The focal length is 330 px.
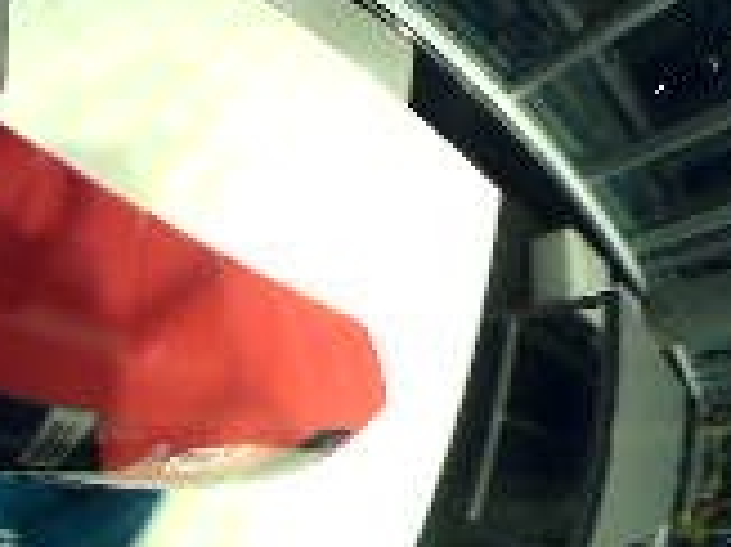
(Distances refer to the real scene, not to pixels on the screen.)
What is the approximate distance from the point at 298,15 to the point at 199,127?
0.890m

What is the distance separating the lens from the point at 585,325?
190.0 centimetres

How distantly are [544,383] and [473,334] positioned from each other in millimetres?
1482

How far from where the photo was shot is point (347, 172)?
51.6 centimetres

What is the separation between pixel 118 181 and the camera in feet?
1.058

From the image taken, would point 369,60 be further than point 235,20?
Yes

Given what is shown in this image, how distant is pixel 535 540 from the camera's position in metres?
1.371

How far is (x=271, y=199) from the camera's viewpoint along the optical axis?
432 mm

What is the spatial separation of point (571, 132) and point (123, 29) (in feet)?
8.806

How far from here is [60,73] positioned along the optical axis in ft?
0.953

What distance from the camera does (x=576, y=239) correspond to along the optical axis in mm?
1704

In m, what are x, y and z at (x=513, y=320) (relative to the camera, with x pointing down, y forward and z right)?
(0.239, 1.621, 0.745)

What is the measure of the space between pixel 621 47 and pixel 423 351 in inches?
135.18

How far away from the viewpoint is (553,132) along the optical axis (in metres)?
1.984

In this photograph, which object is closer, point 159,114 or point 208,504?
point 208,504

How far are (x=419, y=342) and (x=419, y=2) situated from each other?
6.496 ft

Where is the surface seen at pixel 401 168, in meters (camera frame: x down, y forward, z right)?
(-0.189, 0.590, 0.066)

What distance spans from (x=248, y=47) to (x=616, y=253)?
2.758 meters

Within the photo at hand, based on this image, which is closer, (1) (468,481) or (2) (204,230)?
(2) (204,230)

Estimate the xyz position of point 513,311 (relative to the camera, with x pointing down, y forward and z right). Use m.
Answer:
(0.197, 1.653, 0.758)

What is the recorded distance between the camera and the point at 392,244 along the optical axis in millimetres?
530

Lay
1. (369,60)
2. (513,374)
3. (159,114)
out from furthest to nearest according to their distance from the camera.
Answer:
(513,374), (369,60), (159,114)

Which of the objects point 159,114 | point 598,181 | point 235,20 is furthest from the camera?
point 598,181
